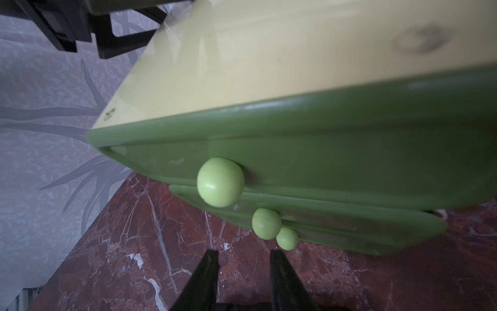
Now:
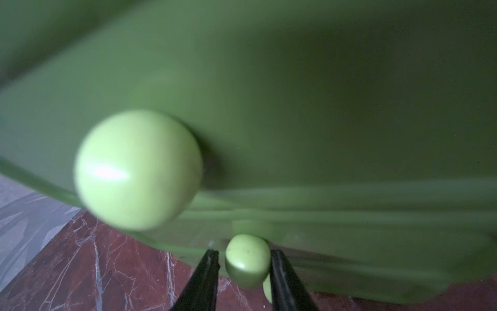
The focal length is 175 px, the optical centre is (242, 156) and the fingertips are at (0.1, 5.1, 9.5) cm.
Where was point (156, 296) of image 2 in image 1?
[199, 235]
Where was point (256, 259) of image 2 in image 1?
[271, 223]
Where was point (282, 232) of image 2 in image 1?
[287, 205]
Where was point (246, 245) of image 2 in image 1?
[265, 215]
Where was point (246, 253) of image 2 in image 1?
[265, 219]
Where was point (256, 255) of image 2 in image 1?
[271, 221]
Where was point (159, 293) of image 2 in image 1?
[201, 234]
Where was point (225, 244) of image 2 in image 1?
[253, 212]
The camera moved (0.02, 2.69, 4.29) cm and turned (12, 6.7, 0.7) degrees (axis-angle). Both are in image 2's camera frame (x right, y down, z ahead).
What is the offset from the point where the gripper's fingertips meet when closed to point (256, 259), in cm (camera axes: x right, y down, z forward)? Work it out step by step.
Match in image 1: (271, 223)
Lens distortion: small
Without the rotation = (271, 223) rotated by (-12, -6.7, -0.7) degrees = (253, 268)
Shift in y = 268 − 259 = 9 px, too small to triangulate
Depth by eye ≈ 8.1 cm
Right of the camera ≈ 0.6 cm
Down from the camera ≈ 4.4 cm
From the fingertips = (right, down, depth) − fingertips = (0.6, 4.4, 8.1) − (0.1, 5.1, 9.5) = (0.5, -0.7, -1.4) cm
If I closed now, would that point be between the fingertips? maybe
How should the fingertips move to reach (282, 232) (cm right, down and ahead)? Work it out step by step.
Match in image 1: (287, 205)
Lens distortion: small
Without the rotation = (287, 205) rotated by (-12, -6.7, -0.7) degrees = (269, 245)
Shift in x = 269 − 282 = -13 px
Pixels from centre = 269 − 242 = 27 px
Depth = (focal length × move right − pixels from centre × move ahead) ÷ shift = (175 × 0.02 − 27 × 4.29) ÷ (-13) = (3.5 − 115.83) ÷ (-13) = -112.33 ÷ (-13) = 8.6 cm
Right of the camera ≈ 1.9 cm
Down from the camera ≈ 3.5 cm
From the fingertips = (right, down, depth) − fingertips = (1.9, 3.5, 8.6) − (0.1, 5.1, 9.5) = (1.8, -1.6, -0.9) cm
If I closed now, would that point be between the fingertips? no
